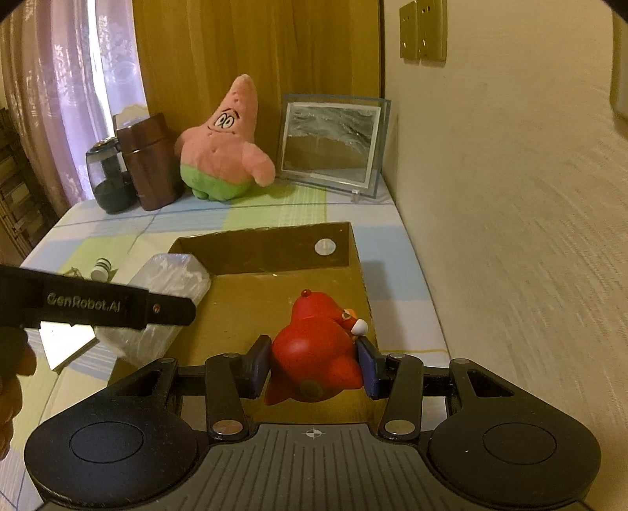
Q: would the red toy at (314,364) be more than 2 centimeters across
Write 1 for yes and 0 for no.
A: 1
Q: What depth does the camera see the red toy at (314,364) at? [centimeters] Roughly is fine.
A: 12 centimeters
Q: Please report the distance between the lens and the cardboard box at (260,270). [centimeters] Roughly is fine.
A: 37 centimeters
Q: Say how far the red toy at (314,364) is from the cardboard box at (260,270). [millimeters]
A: 261 millimeters
